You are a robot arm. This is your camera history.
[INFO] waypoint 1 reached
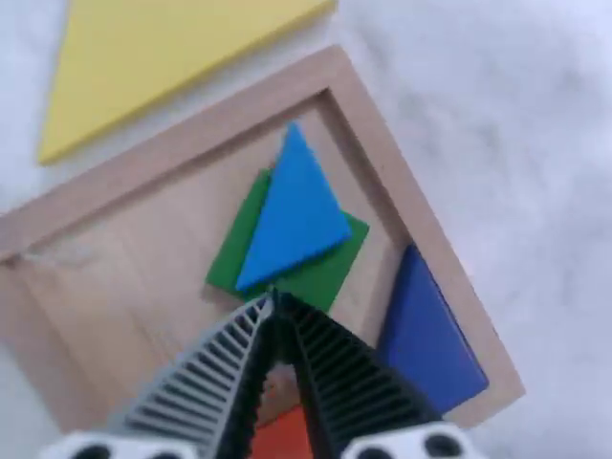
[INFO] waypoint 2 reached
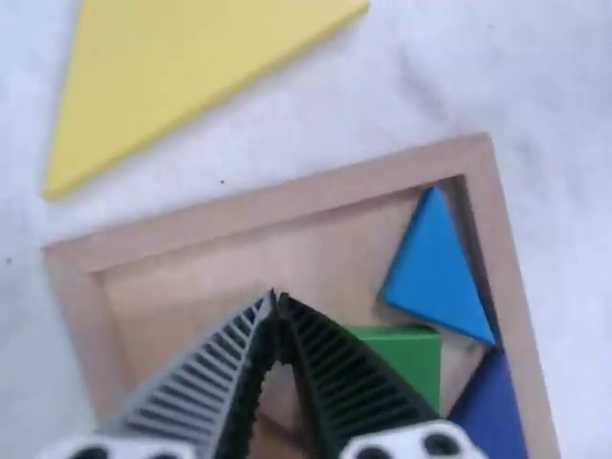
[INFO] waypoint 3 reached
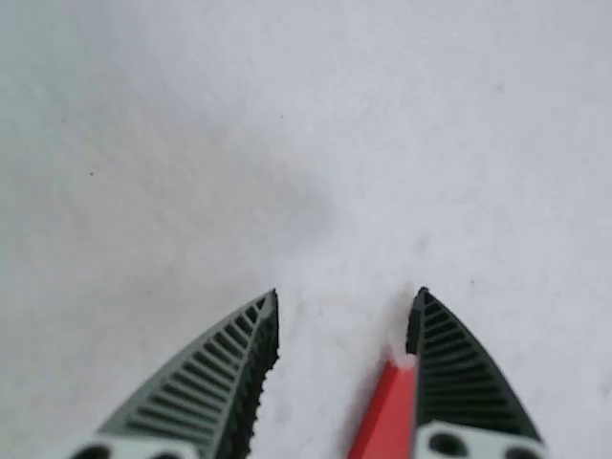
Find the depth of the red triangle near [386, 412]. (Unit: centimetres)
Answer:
15.1
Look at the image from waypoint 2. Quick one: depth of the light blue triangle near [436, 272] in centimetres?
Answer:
11.8
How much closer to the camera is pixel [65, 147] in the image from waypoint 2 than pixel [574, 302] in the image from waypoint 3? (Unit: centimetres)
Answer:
7.8
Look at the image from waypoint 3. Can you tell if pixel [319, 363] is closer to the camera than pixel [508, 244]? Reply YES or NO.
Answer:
YES
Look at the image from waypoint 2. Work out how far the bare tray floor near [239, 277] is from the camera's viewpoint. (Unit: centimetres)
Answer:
12.0
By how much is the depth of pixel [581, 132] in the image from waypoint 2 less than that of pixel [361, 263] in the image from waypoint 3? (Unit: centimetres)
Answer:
3.4
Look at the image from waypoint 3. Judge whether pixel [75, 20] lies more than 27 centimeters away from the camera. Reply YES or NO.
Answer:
NO
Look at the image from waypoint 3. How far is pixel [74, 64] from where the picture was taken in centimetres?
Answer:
13.7
